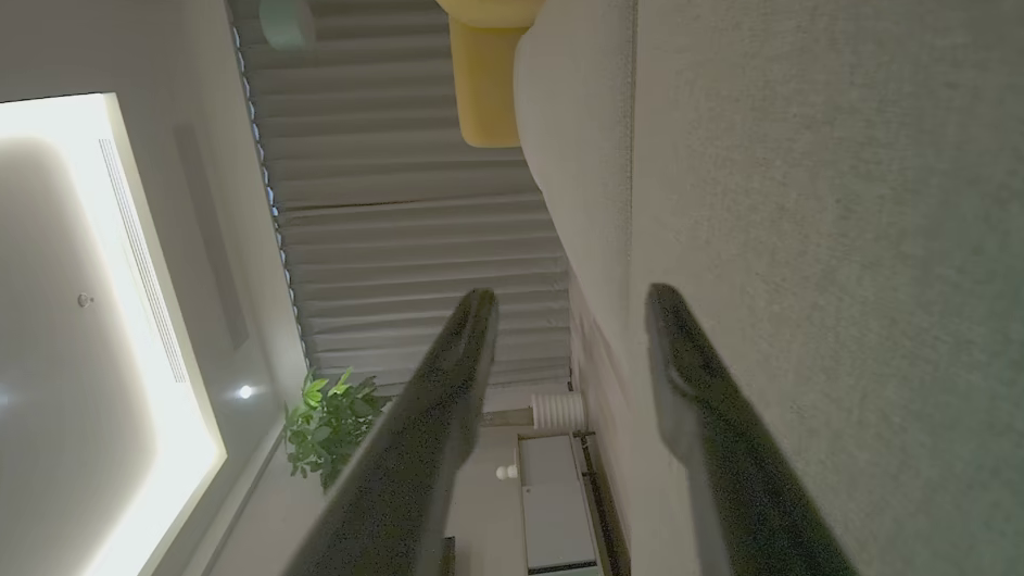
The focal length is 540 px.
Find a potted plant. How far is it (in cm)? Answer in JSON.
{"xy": [333, 414], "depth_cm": 342.5}
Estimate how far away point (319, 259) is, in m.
3.90
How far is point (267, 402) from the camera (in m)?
4.01
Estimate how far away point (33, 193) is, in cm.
224.9
